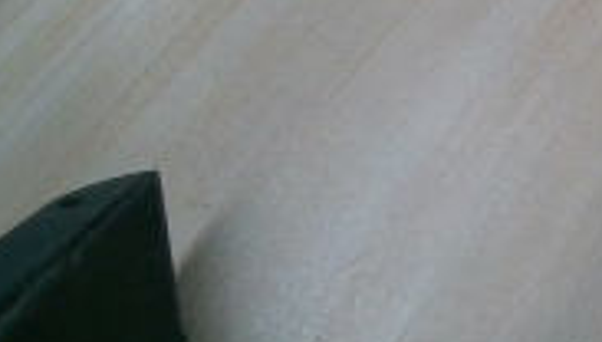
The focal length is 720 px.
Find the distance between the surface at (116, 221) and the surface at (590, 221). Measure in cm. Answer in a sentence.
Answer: The Euclidean distance from the surface at (116, 221) to the surface at (590, 221) measures 6.3 centimeters.
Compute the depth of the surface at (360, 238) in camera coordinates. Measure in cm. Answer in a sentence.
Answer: The z-distance from the camera to the surface at (360, 238) is 10.3 centimeters.
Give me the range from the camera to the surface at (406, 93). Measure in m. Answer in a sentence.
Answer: The surface at (406, 93) has a depth from the camera of 0.112 meters.
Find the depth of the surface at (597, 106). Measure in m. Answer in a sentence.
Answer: The z-distance from the camera to the surface at (597, 106) is 0.106 meters.
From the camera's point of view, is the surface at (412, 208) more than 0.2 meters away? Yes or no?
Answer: no
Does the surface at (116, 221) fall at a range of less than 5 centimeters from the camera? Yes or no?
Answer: no
